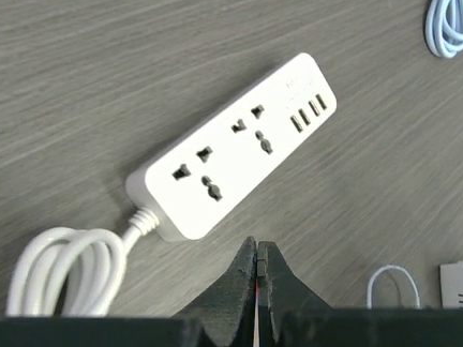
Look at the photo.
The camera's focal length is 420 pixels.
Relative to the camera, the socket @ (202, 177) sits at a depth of 240mm.
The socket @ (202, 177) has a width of 49mm.
